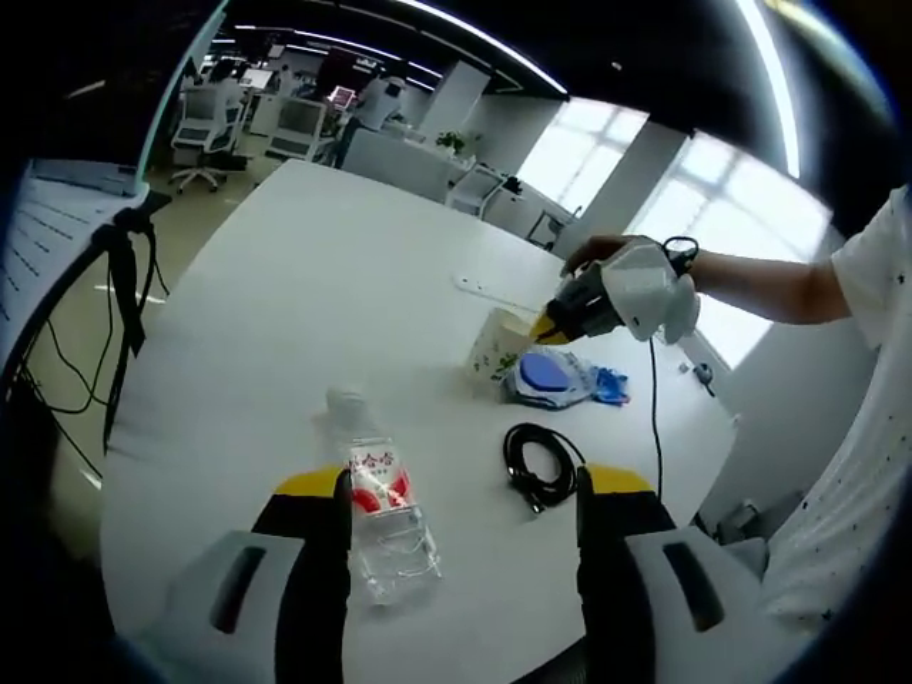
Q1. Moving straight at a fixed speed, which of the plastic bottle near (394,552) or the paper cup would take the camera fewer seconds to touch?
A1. the plastic bottle

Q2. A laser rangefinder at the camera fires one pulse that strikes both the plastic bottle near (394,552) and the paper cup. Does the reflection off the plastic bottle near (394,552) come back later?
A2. no

